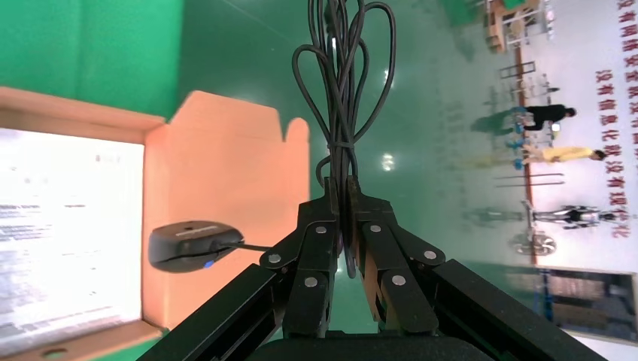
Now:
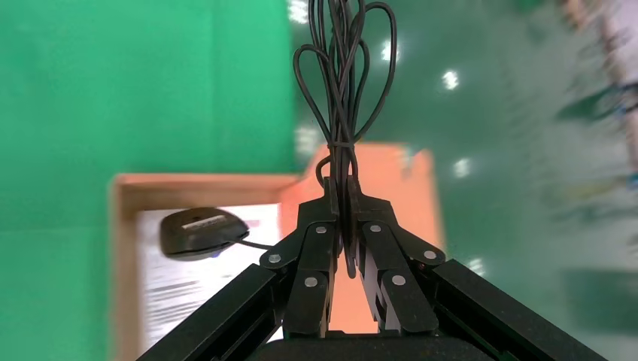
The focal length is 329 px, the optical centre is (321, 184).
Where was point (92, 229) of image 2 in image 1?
out of view
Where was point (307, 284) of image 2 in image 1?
on the gripper
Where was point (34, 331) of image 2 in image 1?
out of view
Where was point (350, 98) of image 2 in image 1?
on the gripper
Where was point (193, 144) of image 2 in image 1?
[50, 68]
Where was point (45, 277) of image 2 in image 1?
out of view
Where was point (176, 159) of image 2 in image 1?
[25, 77]
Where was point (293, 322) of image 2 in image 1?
on the gripper
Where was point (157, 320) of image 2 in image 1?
out of view
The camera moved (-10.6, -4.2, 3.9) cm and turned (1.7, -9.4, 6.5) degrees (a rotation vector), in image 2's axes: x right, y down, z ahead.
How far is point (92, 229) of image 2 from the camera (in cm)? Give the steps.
In image 1: out of view, so can't triangulate
Depth: about 29.6 cm
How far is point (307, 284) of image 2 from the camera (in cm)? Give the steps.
In image 1: it moves with the camera, so can't triangulate
Depth: about 8.8 cm
